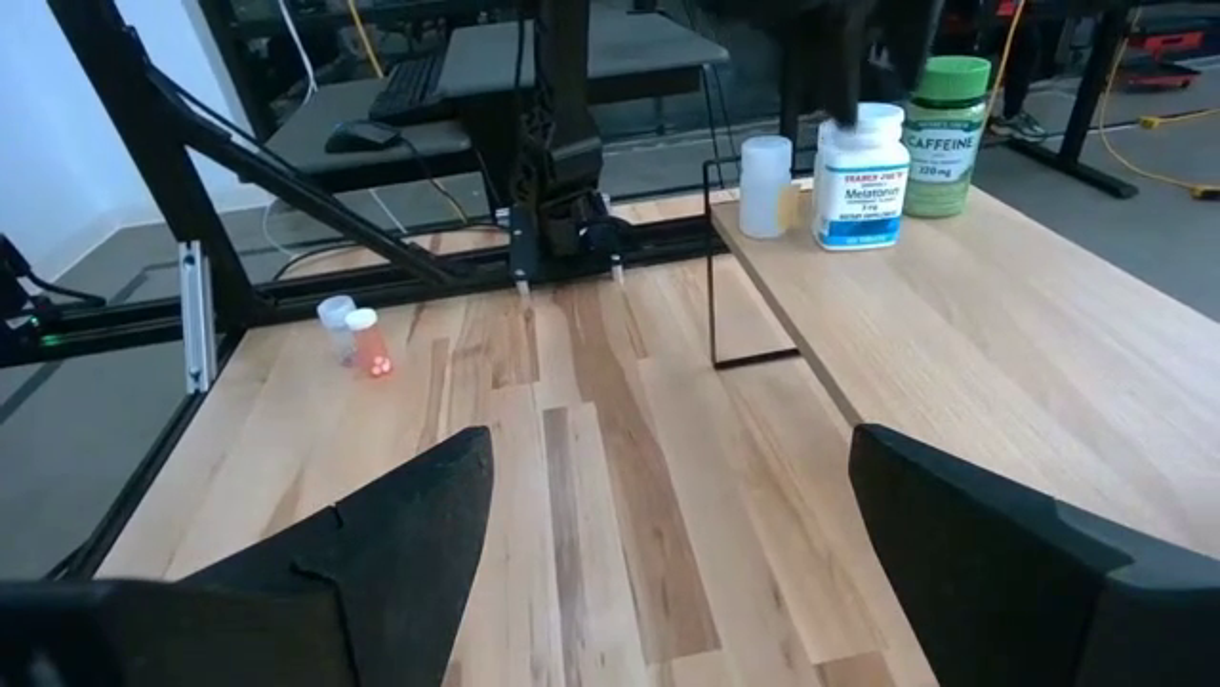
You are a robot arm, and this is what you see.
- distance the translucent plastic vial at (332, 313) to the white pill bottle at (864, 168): 462 millimeters.
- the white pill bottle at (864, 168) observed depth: 369 millimeters.
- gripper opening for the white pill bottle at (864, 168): 51 millimeters.
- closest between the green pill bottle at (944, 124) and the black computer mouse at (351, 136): The green pill bottle.
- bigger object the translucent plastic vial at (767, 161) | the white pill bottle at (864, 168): The white pill bottle.
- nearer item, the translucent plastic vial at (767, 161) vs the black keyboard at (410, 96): The translucent plastic vial.
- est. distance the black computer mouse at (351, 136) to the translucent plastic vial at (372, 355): 531 millimeters.
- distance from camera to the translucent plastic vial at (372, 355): 568 millimeters.
